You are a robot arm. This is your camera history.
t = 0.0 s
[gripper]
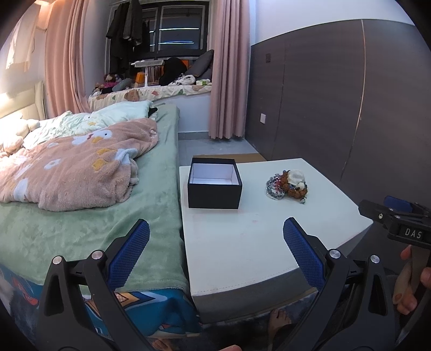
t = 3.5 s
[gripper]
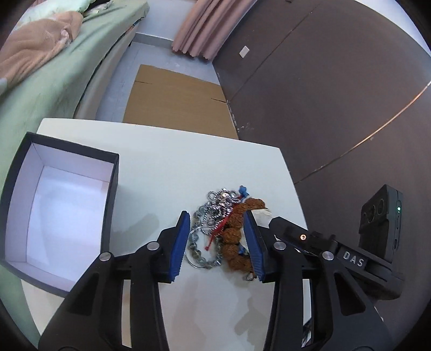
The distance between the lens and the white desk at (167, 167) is 20.1 centimetres.
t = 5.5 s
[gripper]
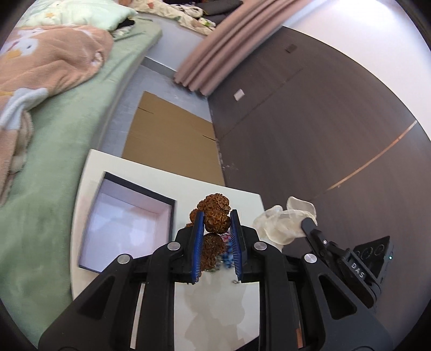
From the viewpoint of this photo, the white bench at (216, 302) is 22.3 centimetres away.
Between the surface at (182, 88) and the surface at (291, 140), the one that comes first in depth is the surface at (291, 140).
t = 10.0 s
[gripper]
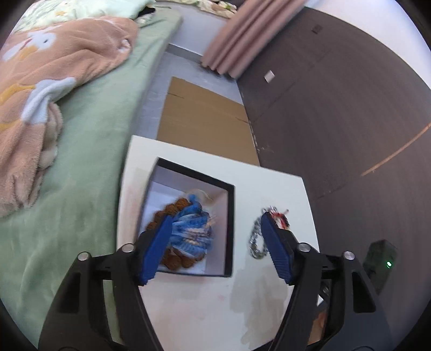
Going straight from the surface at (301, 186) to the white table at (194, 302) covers 39.5 centimetres.
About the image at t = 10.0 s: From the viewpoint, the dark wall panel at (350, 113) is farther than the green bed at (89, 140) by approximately 39.3 centimetres.
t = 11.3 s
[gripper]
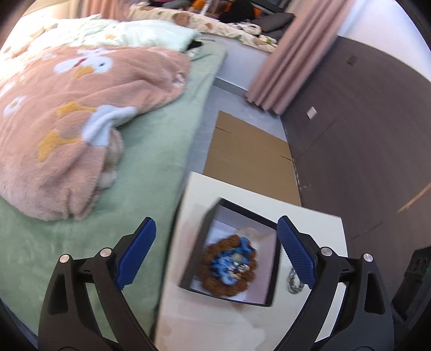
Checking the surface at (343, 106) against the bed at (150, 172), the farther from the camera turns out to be the surface at (343, 106).
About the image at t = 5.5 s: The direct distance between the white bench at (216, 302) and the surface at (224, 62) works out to 168.8 centimetres.
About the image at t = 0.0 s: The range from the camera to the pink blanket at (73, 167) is 30.0 centimetres.
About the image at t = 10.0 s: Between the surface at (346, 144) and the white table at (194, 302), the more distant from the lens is the surface at (346, 144).
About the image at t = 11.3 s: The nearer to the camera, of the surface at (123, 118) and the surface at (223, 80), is the surface at (123, 118).
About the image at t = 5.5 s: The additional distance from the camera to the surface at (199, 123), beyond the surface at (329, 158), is 70.8 centimetres.
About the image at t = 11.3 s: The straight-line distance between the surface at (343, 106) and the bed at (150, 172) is 122.1 centimetres.
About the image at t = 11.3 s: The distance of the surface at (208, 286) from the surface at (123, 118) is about 28.3 centimetres.
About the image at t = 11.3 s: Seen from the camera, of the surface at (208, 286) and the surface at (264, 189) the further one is the surface at (264, 189).
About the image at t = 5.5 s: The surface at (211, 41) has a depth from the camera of 108.7 centimetres.
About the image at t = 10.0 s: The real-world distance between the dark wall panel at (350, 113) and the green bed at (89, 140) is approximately 98.0 centimetres.
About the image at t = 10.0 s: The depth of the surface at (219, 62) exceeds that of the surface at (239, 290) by 109.4 centimetres.
